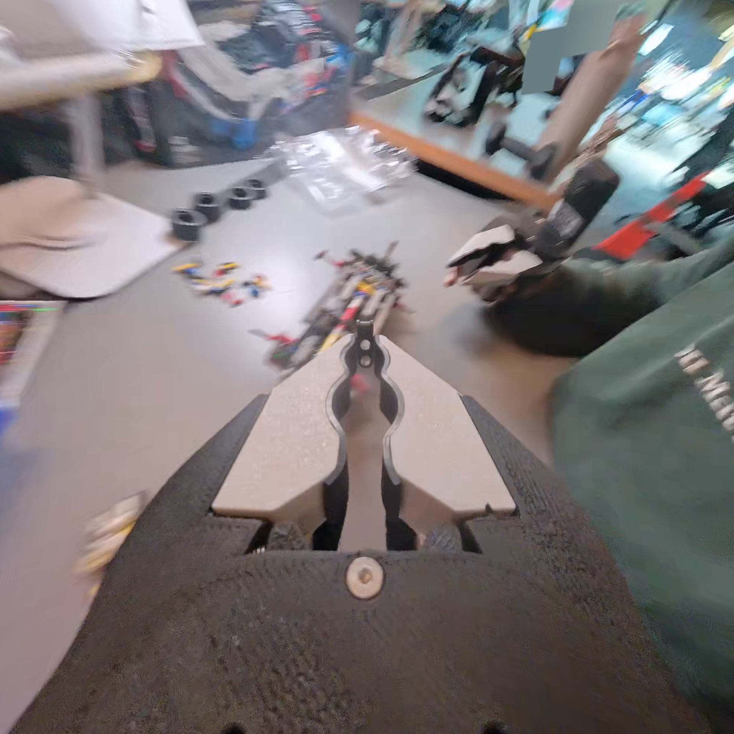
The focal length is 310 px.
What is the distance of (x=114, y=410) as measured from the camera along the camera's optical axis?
0.266 metres

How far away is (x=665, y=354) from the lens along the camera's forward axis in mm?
282

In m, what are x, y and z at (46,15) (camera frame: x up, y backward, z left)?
(0.292, -0.255, 0.266)

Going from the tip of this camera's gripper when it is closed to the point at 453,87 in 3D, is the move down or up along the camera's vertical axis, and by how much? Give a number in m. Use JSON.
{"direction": "up", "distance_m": 0.662}

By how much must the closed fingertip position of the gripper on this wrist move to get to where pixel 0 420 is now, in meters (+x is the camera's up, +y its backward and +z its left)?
(-0.052, -0.063, 0.256)

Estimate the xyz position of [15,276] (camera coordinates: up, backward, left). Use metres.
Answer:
(0.094, -0.322, 0.368)

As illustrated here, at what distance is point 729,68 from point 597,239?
4.243 m

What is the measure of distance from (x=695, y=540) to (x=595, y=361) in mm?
191

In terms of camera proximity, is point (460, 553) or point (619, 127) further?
point (619, 127)

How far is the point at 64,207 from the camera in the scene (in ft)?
1.268

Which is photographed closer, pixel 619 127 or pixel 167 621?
pixel 167 621

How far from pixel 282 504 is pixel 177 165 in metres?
0.642

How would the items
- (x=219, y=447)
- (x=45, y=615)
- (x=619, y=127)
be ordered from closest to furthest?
(x=219, y=447) → (x=45, y=615) → (x=619, y=127)

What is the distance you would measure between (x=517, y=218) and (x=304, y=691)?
457mm

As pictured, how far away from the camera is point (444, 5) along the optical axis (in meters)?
4.132

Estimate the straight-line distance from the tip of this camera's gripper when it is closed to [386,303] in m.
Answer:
0.227

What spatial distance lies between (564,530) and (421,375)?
0.057m

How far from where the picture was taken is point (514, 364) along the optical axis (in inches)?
16.43

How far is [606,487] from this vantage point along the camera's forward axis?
0.894ft

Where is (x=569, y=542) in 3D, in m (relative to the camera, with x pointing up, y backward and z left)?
(-0.034, -0.059, -0.039)

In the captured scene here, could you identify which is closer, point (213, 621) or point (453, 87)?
point (213, 621)

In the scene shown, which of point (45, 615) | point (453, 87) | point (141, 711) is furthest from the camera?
point (453, 87)

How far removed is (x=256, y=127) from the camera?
554 mm

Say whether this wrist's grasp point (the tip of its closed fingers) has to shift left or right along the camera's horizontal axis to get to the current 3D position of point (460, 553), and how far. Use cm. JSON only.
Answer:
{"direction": "right", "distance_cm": 1.7}

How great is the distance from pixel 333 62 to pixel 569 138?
497 millimetres

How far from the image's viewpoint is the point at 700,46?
3.793 metres

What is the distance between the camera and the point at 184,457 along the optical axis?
257mm
